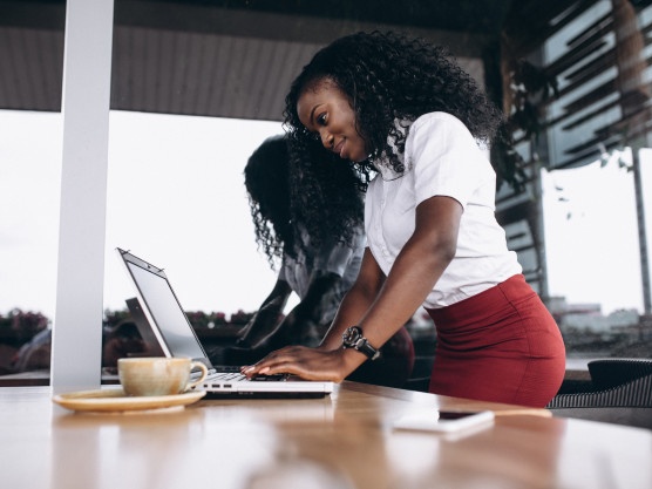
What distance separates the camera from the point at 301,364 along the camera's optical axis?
1284mm

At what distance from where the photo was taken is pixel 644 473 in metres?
0.51

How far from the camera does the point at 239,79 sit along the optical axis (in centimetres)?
291

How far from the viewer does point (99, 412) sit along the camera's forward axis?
968 millimetres

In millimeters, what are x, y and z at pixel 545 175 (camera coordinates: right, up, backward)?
(1147, 361, -3616)

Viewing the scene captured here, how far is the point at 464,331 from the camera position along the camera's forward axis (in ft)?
5.52

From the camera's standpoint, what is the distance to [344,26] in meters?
3.18

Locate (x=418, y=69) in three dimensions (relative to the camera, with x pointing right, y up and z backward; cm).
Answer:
(26, 49, -194)

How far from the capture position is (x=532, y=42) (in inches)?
146

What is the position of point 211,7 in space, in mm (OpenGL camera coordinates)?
(-492, 1019, -2949)

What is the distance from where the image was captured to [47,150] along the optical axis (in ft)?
8.47

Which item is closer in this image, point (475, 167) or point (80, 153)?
point (475, 167)

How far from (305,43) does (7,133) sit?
1.33m

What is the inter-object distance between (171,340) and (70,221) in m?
0.96

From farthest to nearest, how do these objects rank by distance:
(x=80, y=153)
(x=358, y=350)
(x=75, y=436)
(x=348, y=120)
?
1. (x=80, y=153)
2. (x=348, y=120)
3. (x=358, y=350)
4. (x=75, y=436)

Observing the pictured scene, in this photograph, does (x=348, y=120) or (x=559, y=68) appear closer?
(x=348, y=120)

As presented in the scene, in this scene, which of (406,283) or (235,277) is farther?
(235,277)

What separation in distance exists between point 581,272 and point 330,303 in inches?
56.3

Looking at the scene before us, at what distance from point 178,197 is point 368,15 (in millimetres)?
1288

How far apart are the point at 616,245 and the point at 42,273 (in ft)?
8.81

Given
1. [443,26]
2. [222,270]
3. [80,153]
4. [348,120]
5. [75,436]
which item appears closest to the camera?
[75,436]

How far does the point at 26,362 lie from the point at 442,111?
1.74 m

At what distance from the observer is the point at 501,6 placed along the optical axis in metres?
3.57
